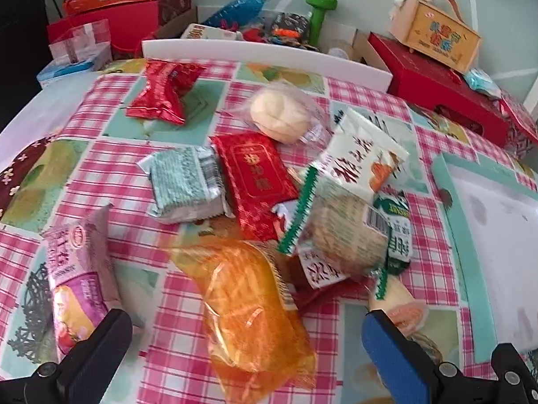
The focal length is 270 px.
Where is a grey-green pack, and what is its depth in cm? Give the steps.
Pixel: (183, 184)
Edge pixels: (153, 194), (221, 177)
Size in the image = sqrt((221 - 153)^2 + (194 - 177)^2) = 70 px
True size: about 5.3 cm
Distance = focal length * true size / size in the image = 270 * 5.3 / 70 = 20.4 cm
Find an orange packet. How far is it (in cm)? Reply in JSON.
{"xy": [250, 310], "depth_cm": 13.2}
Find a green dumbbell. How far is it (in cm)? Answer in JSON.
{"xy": [316, 13], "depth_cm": 46.7}
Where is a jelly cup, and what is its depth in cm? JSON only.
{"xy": [399, 311], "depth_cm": 14.7}
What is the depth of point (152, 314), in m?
0.17
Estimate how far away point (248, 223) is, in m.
0.21
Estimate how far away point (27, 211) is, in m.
0.21
